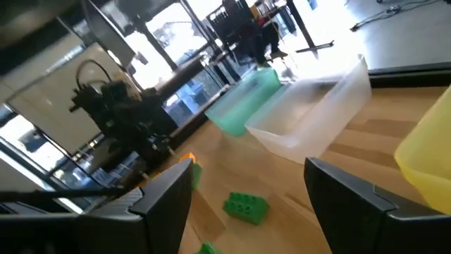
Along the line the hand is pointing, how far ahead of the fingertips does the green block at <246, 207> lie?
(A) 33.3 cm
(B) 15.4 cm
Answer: (B)
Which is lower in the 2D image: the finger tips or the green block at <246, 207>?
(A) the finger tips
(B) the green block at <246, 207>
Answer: (B)
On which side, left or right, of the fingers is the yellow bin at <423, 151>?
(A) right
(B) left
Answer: (A)
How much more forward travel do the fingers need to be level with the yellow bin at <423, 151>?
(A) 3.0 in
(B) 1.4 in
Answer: (A)
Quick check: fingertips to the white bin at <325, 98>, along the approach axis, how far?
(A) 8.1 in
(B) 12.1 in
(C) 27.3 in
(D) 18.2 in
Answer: (A)
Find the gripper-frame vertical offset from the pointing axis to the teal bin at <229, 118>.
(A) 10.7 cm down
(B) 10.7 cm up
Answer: (A)
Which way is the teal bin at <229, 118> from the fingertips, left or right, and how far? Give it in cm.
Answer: 1.3 cm to the left
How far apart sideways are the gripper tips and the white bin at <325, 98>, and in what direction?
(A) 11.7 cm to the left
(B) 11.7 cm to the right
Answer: (B)
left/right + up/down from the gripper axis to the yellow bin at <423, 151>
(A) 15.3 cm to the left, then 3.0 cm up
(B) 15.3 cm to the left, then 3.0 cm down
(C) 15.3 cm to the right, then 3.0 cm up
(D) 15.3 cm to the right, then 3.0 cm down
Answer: (D)
